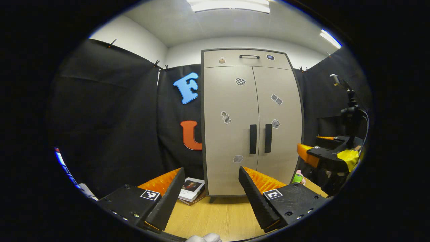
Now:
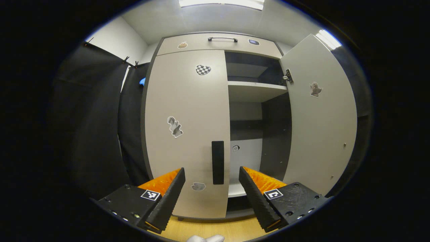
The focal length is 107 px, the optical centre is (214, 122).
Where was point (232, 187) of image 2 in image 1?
hidden
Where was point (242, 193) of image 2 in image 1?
hidden
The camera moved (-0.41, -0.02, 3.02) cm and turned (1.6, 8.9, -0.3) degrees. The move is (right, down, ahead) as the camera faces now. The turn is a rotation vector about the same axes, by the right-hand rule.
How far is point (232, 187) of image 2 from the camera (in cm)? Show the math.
Match in image 1: hidden, so can't triangulate
Depth by eye: about 32.4 cm
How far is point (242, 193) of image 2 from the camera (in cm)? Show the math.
Match in image 1: hidden, so can't triangulate
Depth by eye: about 27.0 cm
